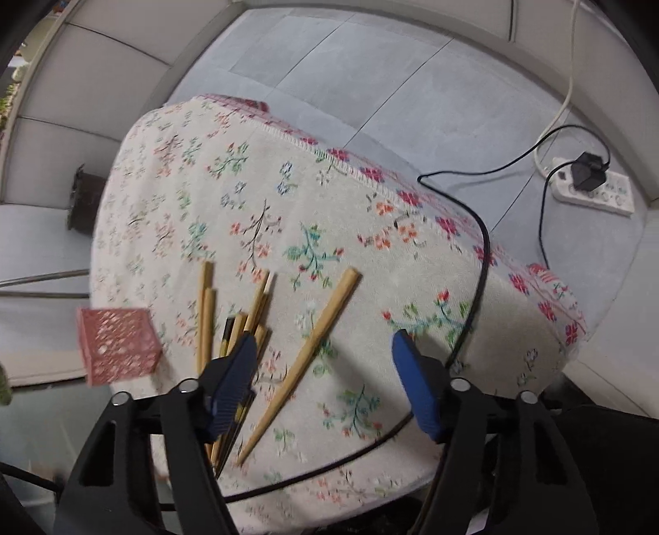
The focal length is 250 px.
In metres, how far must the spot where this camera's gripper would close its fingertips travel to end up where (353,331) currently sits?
0.028

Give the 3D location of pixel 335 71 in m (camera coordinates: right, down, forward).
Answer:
(0.022, -0.461, 0.448)

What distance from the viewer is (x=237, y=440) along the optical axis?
0.201 m

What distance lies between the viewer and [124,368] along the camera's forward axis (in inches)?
8.38

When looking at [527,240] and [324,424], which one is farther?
[527,240]

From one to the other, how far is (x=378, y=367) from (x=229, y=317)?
123 mm

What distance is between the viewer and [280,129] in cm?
17.5

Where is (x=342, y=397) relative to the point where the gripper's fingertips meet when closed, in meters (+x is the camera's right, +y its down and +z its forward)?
(0.010, 0.047, 0.025)

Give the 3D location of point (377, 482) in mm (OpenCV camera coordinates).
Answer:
(39, 159, 140)

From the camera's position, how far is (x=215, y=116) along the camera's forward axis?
217mm

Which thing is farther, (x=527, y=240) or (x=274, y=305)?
(x=527, y=240)

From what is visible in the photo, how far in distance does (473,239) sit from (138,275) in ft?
1.246

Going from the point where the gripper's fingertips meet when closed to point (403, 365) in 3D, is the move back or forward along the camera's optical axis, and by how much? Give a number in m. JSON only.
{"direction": "back", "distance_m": 0.031}

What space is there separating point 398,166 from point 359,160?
27.9cm

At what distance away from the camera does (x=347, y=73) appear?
0.436 m

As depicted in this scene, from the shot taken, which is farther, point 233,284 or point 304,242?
point 233,284

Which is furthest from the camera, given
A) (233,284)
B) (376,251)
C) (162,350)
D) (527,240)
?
(527,240)

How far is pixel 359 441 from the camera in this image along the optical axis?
0.148 m

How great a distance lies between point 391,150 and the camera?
404 mm

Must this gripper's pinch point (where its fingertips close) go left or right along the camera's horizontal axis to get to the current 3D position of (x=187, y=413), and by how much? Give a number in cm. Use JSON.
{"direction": "left", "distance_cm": 4.1}

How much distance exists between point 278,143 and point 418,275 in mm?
139

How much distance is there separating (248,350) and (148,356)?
23.7 cm

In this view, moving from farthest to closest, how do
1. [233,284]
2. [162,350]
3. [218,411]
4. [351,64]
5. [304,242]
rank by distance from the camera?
[351,64]
[162,350]
[233,284]
[304,242]
[218,411]

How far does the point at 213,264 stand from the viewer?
0.208 meters

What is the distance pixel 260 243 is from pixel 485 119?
0.439 metres

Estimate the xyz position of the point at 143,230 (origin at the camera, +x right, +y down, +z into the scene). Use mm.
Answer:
(-242, -55, 273)

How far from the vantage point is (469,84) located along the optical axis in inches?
12.88
